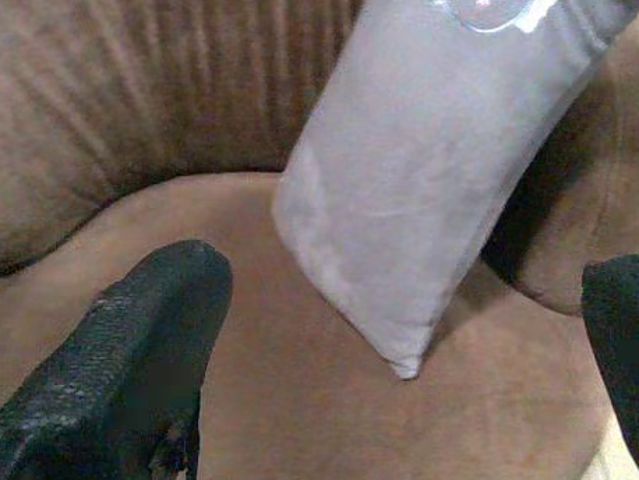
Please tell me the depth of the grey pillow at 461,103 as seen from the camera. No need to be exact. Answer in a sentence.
Along the camera's viewing axis, the grey pillow at 461,103 is 46 cm out.
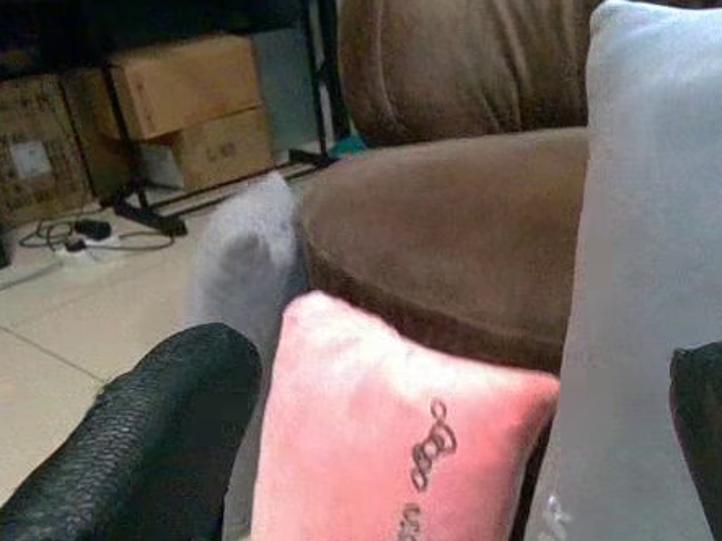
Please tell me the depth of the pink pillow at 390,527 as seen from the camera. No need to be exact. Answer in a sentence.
Along the camera's viewing axis, the pink pillow at 390,527 is 46 cm out.
